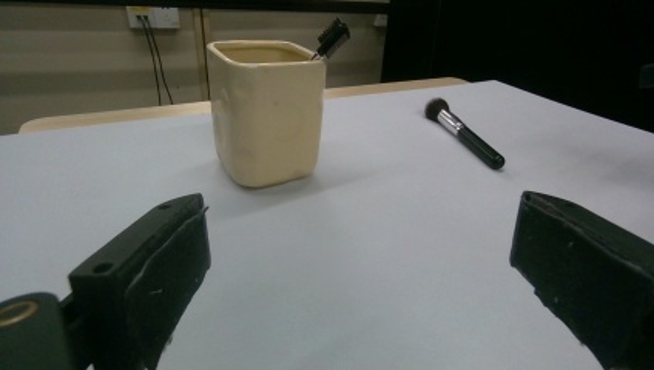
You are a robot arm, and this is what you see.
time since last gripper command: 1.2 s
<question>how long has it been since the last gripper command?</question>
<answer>1.2 s</answer>
<question>What's the distance to the small dark-headed brush at [330, 37] from the camera position?</question>
<answer>Approximately 253 millimeters.</answer>
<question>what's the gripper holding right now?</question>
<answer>it isn't holding anything, the jaws are open and empty.</answer>
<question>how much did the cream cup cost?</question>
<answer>i can't tell its price from the photo.</answer>
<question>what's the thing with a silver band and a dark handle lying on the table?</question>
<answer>it's a makeup brush with dark bristles.</answer>
